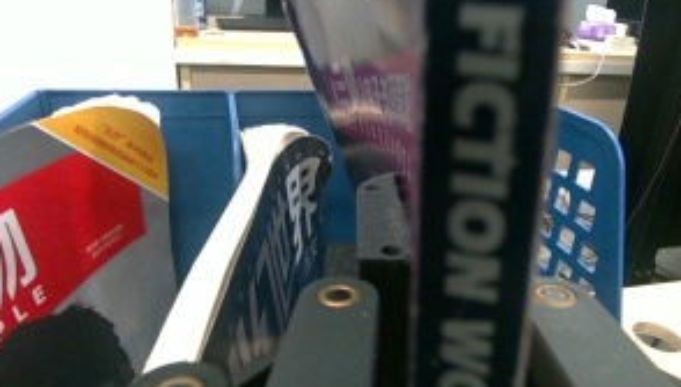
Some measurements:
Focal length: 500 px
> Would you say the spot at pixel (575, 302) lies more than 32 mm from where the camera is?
yes
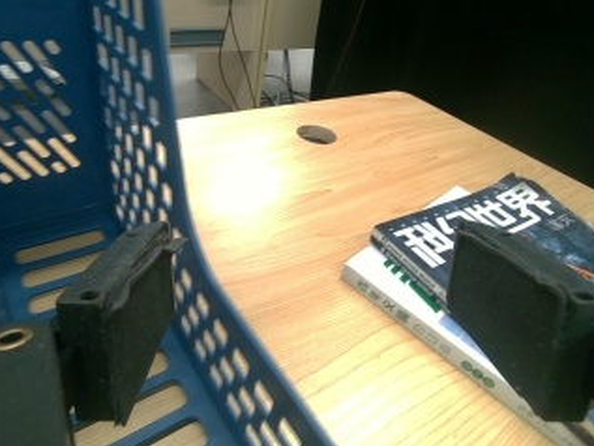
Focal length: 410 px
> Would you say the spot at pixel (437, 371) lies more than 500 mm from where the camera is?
no
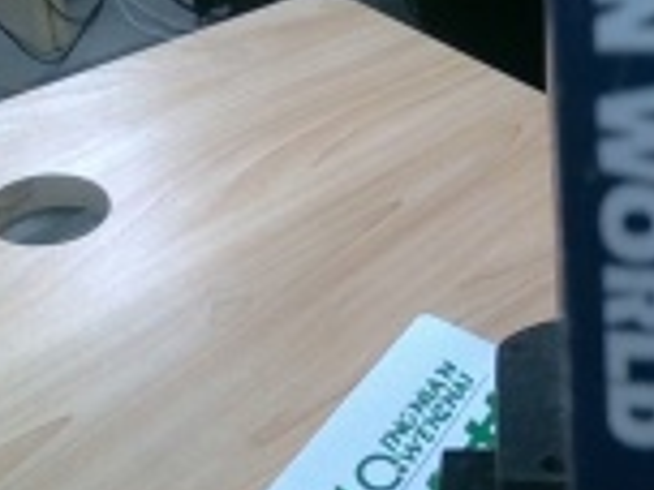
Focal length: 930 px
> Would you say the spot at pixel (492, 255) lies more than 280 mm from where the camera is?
yes
